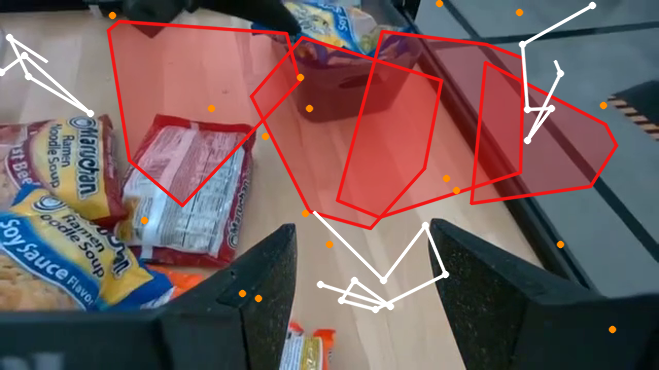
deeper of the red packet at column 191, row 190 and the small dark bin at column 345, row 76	The small dark bin
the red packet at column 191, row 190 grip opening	10.5 cm
